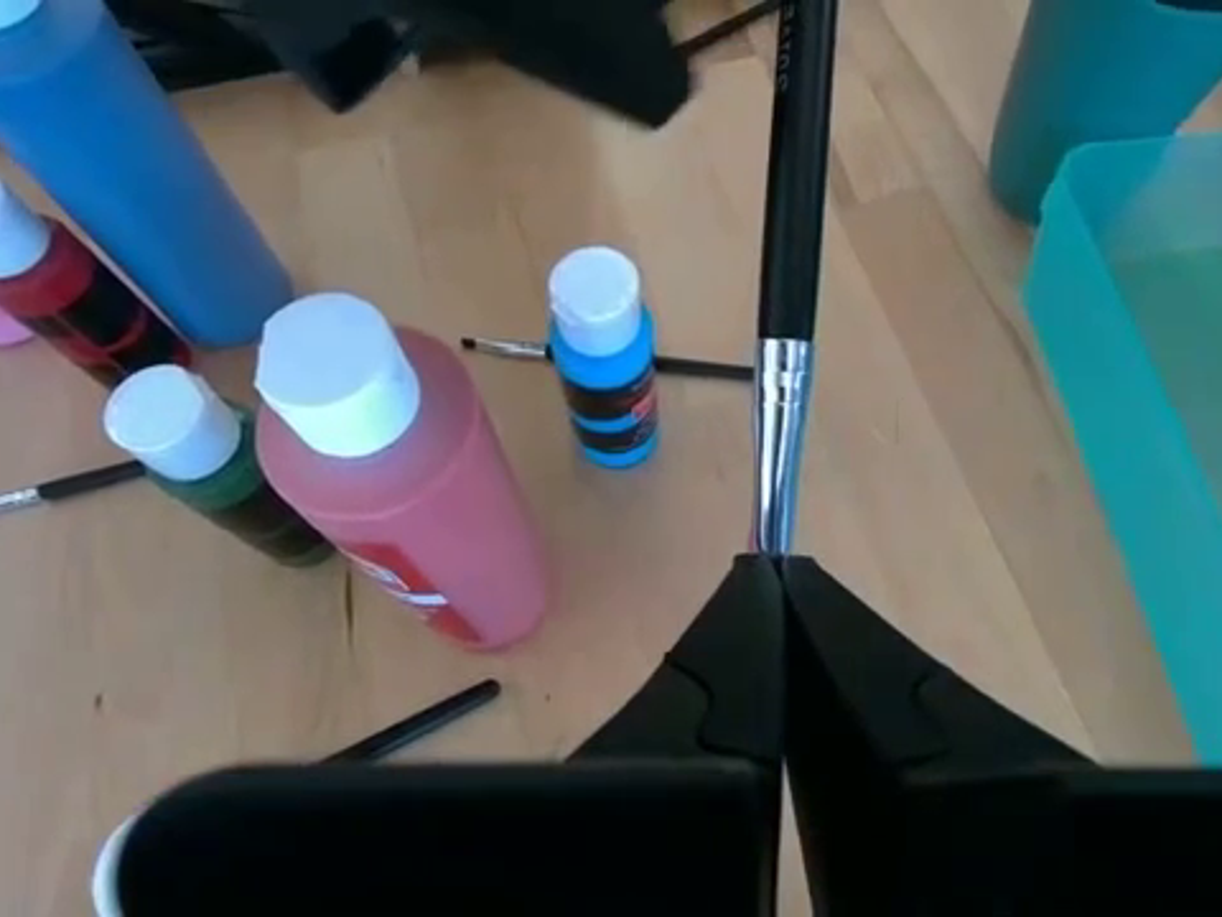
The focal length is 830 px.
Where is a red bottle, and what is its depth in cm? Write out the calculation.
Location: (36, 271)
Endpoints: (18, 317), (83, 243)
Apparent size = √((83 − 18)² + (317 − 243)²) = 98 px
True size ≈ 3.3 cm
Distance = focal length × true size / apparent size = 830 × 3.3 / 98 = 27.9 cm
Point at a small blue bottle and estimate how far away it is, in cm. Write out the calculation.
Location: (602, 332)
Endpoints: (554, 360), (653, 355)
Apparent size = √((653 − 554)² + (360 − 355)²) = 99 px
True size ≈ 3.2 cm
Distance = focal length × true size / apparent size = 830 × 3.2 / 99 = 26.8 cm
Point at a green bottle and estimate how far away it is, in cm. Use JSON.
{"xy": [174, 424], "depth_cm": 22.7}
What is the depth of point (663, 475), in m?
0.33
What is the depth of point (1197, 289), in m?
0.37
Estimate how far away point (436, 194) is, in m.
0.38
